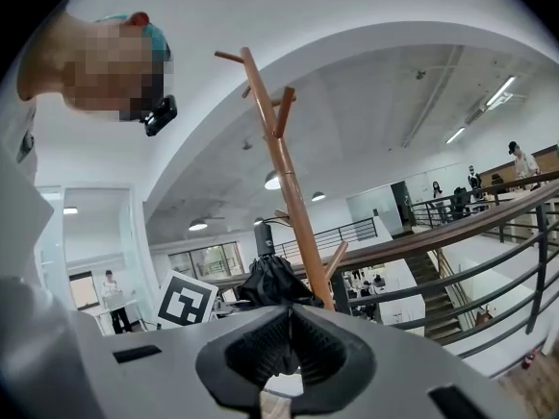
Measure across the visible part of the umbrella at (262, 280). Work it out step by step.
Real size ≈ 10.8 cm
Opposite edges: (238, 297), (289, 263)
Size in the image = √((289 - 238)² + (297 - 263)²) = 61 px
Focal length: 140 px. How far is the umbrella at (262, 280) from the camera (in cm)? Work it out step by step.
Depth = focal length · real size / size in the image = 140 · 10.8 / 61 = 24.8 cm
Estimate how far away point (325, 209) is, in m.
6.126
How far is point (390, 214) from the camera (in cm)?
519.2
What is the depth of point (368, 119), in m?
2.912
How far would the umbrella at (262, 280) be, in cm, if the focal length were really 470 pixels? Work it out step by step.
Depth = focal length · real size / size in the image = 470 · 10.8 / 61 = 83.2 cm
